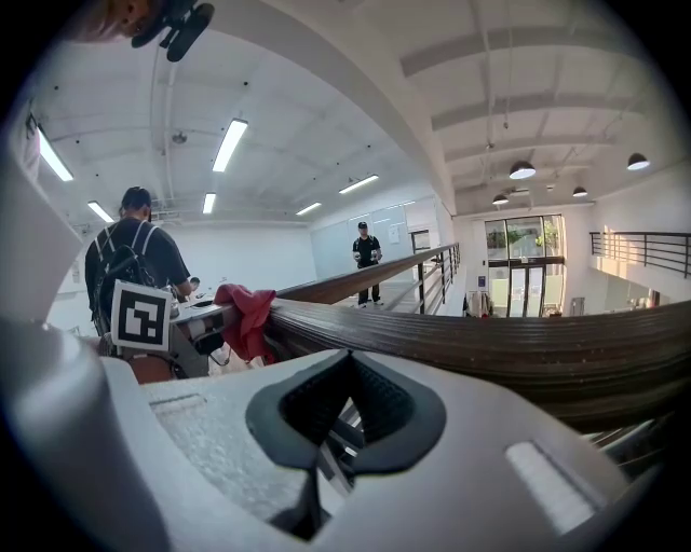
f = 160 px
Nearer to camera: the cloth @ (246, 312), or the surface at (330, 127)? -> the cloth @ (246, 312)
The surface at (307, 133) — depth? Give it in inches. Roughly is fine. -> about 105 in
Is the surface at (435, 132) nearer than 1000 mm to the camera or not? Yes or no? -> no
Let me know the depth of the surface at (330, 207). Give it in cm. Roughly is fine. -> about 604 cm
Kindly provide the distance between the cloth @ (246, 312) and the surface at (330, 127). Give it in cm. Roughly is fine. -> about 385 cm
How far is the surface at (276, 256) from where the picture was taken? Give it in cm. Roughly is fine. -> about 596 cm
